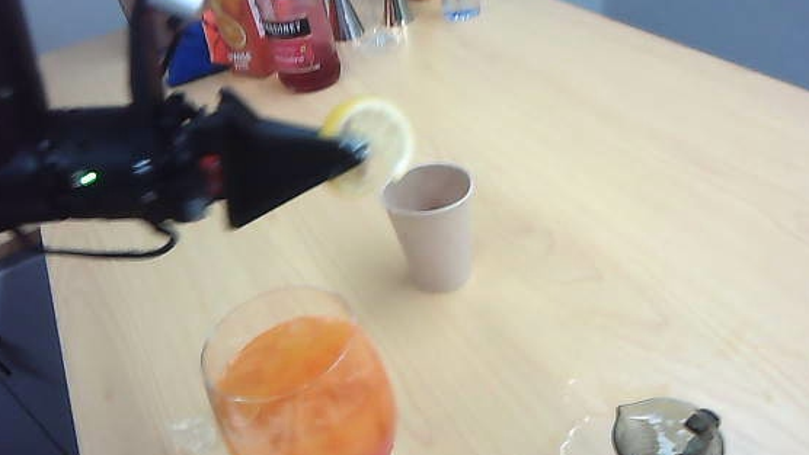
Operator: Considering only width, is the paper cup too wide to pass between fingers opened to 0.03m? Return JSON.
Robot: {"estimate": true}
Operator: In the image, going from the paper cup to the yellow lemon slice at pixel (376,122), is the direction up or down? Return JSON.
Robot: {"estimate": "up"}
